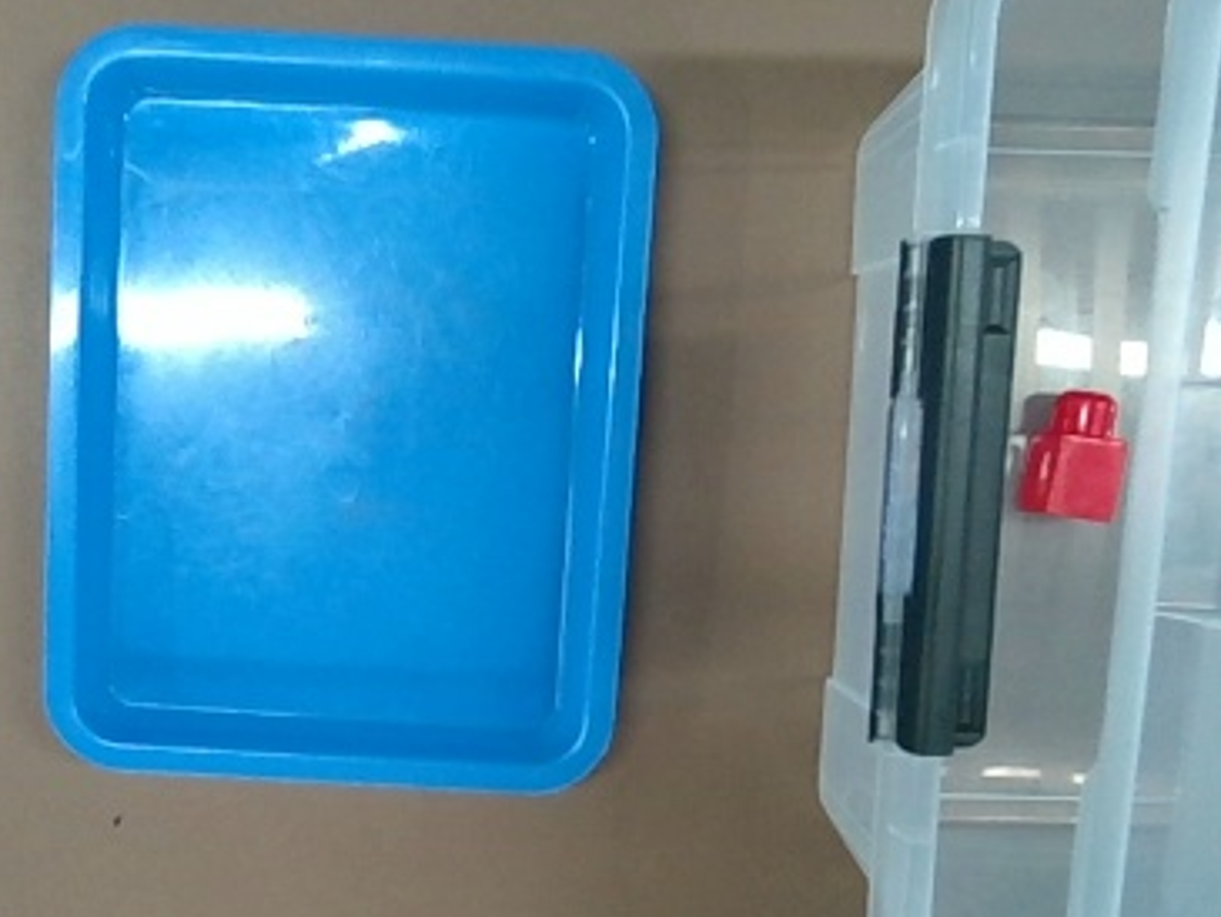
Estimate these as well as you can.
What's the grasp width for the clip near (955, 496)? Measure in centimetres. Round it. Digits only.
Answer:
4
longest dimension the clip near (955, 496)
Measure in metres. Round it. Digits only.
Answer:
0.18
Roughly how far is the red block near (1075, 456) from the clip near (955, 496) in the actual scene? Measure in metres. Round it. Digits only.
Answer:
0.18
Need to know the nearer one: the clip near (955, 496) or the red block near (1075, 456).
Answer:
clip
